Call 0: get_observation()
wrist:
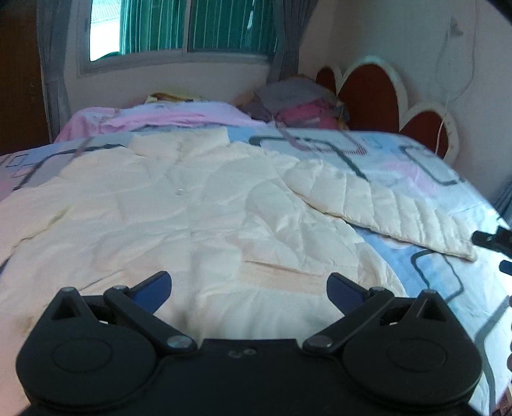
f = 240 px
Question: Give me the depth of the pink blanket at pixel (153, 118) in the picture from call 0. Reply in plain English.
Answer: I'd say 68.1 cm.

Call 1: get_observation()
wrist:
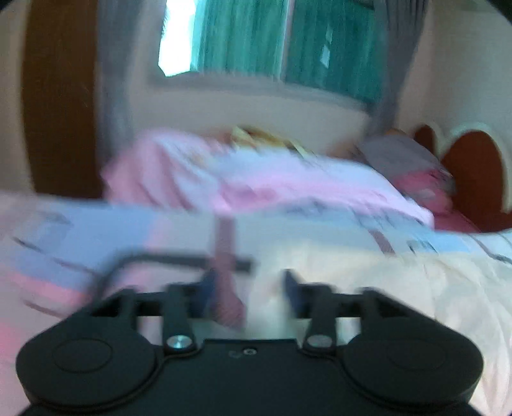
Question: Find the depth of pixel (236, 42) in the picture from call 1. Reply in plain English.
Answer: It's roughly 125.0 cm from the lens.

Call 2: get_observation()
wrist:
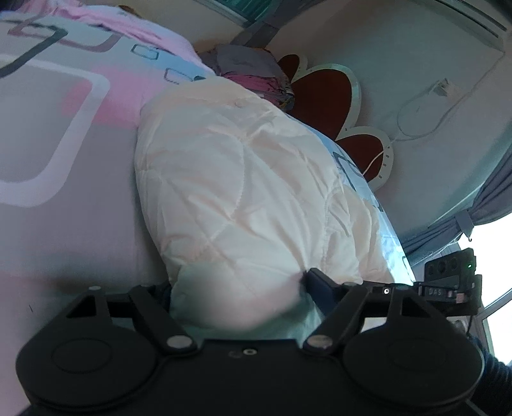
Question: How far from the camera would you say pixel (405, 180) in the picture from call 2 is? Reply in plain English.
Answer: That's 101.0 cm.

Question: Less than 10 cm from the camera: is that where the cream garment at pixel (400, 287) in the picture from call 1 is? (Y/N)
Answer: N

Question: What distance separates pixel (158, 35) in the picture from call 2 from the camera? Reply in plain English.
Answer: I'd estimate 54.0 cm.

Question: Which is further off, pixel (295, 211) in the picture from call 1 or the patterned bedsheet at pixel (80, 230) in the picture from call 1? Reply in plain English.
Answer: Pixel (295, 211) in the picture from call 1, it's more distant.

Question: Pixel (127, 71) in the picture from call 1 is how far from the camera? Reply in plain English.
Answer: Somewhere near 112.0 cm.

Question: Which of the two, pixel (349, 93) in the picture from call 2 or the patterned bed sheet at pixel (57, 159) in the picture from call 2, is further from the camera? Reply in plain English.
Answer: Probably pixel (349, 93) in the picture from call 2.

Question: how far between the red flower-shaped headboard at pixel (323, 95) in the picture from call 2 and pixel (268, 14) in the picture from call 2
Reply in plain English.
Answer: Estimated: 82.9 cm.

